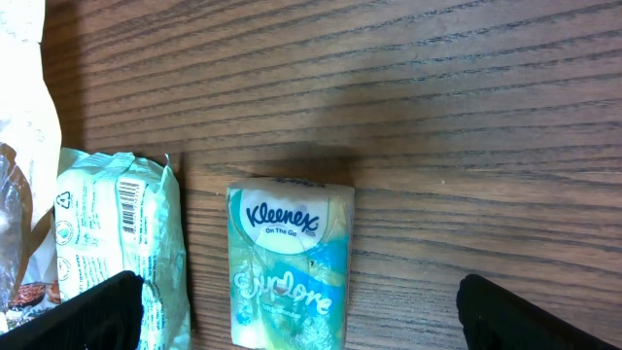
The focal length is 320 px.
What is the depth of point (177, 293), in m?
0.163
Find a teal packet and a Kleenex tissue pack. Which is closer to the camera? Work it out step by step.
Teal packet: at (116, 242), depth ≈ 15.5 cm
Kleenex tissue pack: at (290, 262), depth ≈ 12.5 cm
Compare the depths: 12.5 < 15.5
Closer to the camera: Kleenex tissue pack
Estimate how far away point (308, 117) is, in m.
0.144
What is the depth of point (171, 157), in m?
0.166
